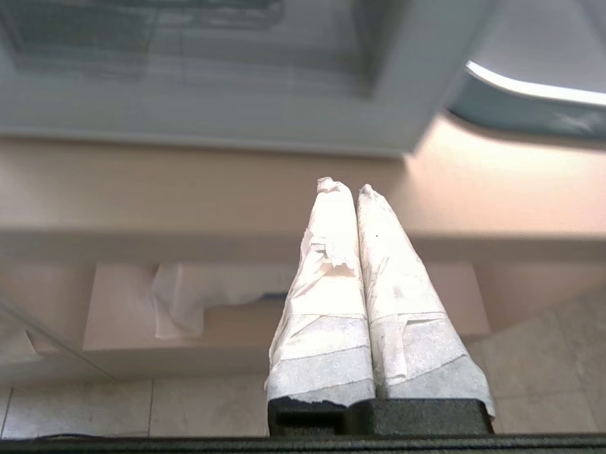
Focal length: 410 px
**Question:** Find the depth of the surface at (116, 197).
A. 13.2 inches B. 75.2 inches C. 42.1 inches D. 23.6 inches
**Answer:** A

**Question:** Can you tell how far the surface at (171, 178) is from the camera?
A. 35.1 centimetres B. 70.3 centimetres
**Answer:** A

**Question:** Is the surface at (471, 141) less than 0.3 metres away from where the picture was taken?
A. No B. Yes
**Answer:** A

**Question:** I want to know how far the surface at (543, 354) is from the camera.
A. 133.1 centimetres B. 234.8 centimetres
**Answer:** A

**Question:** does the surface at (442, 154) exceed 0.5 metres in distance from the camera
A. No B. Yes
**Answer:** A

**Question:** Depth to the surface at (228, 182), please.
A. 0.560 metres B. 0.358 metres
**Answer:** B

